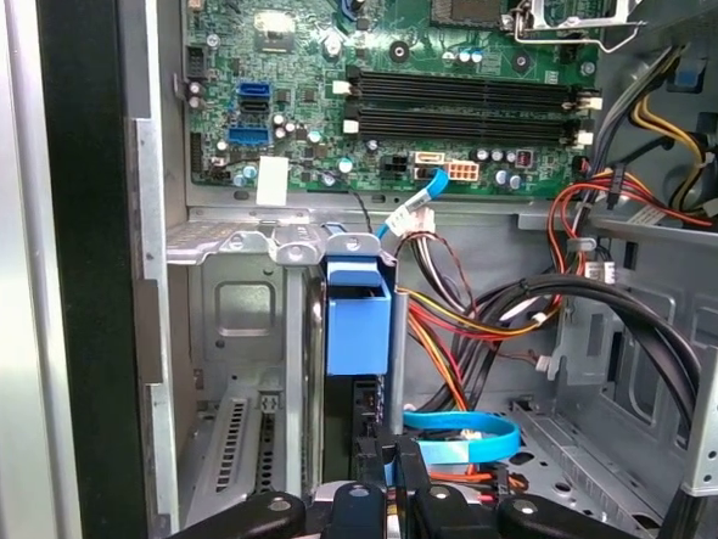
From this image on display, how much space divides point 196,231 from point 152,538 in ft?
0.417

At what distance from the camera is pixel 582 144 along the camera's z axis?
0.292m

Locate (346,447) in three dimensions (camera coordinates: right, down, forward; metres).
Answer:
(-0.005, 0.065, 0.174)

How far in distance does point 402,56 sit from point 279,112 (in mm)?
80

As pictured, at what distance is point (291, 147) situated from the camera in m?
0.286

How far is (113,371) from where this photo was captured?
0.447 feet

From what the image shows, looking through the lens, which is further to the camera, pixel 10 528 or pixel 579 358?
pixel 579 358

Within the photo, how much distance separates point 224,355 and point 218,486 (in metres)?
0.111

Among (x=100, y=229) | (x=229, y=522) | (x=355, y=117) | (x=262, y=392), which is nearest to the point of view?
(x=229, y=522)

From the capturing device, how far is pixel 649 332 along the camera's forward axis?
0.778 feet

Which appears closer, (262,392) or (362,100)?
(362,100)

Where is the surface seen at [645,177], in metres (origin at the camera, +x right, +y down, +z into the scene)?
(0.199, -0.064, 0.334)

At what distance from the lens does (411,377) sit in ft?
1.106

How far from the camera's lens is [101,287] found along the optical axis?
132mm

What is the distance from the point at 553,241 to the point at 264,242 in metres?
0.218

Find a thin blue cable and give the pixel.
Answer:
(493,449)

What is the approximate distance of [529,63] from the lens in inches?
11.75

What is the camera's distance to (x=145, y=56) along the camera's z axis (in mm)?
128
